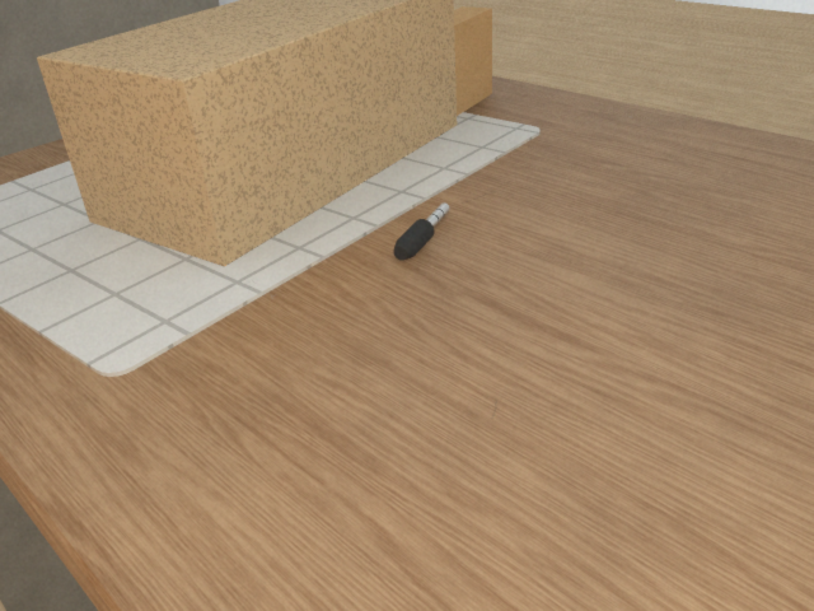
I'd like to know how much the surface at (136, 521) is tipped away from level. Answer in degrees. 0
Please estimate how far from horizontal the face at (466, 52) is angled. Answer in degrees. 90
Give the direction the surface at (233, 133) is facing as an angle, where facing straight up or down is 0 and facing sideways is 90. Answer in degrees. 90
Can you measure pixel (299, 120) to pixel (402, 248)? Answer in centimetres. 10.0
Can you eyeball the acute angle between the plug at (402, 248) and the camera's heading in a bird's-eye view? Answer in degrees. 28
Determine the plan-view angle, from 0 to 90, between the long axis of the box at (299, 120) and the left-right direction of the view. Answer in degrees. 56
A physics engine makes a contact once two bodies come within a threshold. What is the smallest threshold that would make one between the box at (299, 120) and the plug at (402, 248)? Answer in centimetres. 7.0
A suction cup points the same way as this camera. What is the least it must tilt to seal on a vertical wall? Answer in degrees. 33
